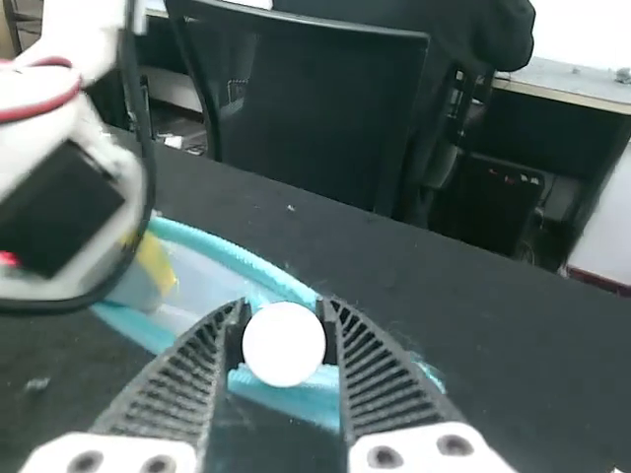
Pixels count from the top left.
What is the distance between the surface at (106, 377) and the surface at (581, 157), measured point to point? Approx. 164.6 cm
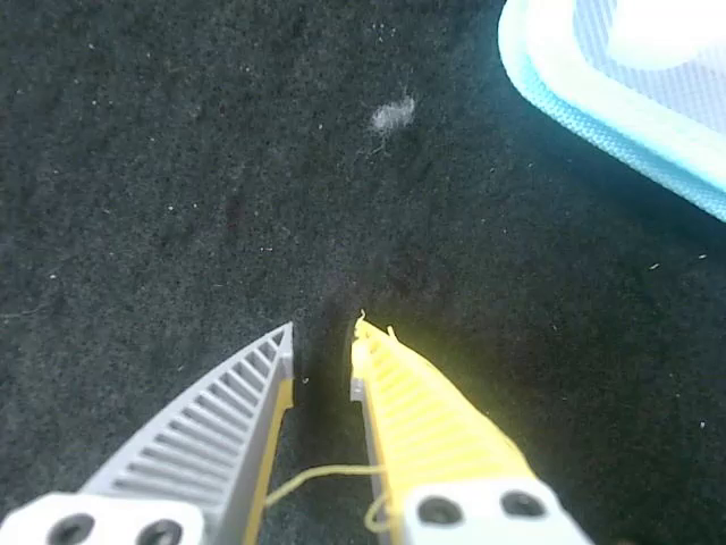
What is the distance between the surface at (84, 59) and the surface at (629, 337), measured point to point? Approx. 17.4 cm
